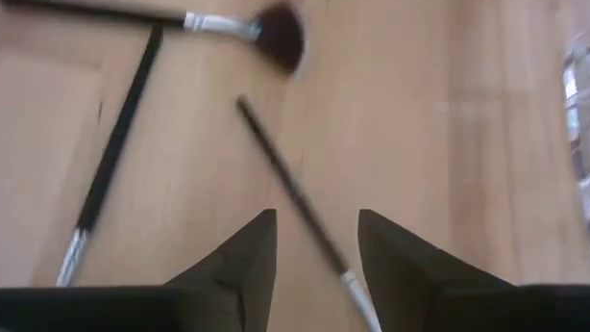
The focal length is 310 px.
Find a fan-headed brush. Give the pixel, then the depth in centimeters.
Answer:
[246, 28], 17.9 centimeters

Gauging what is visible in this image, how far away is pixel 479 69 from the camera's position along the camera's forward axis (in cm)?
22.8

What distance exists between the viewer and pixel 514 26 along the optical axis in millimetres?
252

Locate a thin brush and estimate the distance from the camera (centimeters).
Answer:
(294, 201), 16.3 centimeters

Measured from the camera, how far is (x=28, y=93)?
0.455 feet

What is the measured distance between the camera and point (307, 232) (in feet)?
0.527

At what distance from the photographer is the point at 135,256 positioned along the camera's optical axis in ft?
0.444

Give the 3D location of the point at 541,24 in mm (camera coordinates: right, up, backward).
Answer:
(208, 119, -263)

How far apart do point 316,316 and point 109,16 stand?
18.4 centimetres

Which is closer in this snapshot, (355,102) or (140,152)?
(140,152)

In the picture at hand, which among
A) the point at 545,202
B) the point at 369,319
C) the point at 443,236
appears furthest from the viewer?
the point at 545,202

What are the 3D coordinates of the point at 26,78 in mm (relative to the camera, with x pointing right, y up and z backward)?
(-123, 40, -140)

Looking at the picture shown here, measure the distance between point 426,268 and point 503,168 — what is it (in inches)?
7.32

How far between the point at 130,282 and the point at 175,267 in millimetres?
19

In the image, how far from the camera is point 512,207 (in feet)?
0.674

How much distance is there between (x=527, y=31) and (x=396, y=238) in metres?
0.271

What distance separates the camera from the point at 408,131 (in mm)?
195

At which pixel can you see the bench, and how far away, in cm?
(438, 148), 19.9 cm

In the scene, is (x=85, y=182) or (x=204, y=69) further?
(x=204, y=69)

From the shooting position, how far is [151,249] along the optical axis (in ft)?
0.452
